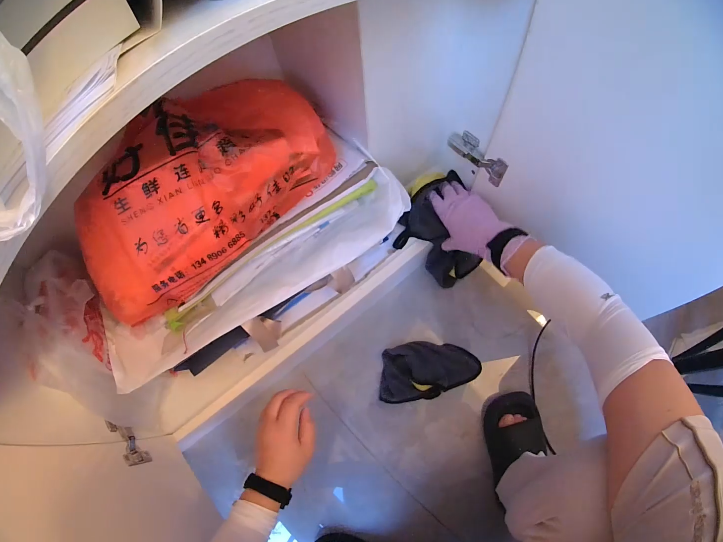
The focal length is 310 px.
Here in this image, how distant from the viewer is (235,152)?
9.85 inches

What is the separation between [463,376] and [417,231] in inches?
11.24

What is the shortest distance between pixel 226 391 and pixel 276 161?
1.287ft

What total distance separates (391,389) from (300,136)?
433mm

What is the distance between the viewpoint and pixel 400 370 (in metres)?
0.523

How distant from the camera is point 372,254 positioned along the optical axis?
1.613 feet

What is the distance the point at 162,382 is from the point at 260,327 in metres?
0.252

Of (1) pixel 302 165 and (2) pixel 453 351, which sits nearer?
(1) pixel 302 165

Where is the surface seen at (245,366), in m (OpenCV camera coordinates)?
(-0.192, 0.158, 0.461)

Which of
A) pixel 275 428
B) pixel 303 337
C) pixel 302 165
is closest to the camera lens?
pixel 302 165

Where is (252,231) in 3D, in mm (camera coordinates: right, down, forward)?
(-116, -43, 308)

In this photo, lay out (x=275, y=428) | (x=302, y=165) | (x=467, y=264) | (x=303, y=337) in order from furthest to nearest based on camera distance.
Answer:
1. (x=467, y=264)
2. (x=303, y=337)
3. (x=275, y=428)
4. (x=302, y=165)

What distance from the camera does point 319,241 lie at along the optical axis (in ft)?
1.313

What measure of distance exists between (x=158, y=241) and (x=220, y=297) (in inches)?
5.12

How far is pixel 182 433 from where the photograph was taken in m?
0.432

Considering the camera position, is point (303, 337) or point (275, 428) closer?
point (275, 428)

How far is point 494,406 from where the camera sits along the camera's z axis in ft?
1.642

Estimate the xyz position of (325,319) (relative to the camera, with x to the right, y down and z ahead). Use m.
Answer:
(-0.059, 0.078, 0.491)

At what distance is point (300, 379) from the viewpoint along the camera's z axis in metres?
0.560

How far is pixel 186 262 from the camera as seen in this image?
27.2cm

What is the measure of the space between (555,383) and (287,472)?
522mm

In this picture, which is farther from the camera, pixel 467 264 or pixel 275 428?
pixel 467 264

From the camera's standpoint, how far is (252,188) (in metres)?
0.274
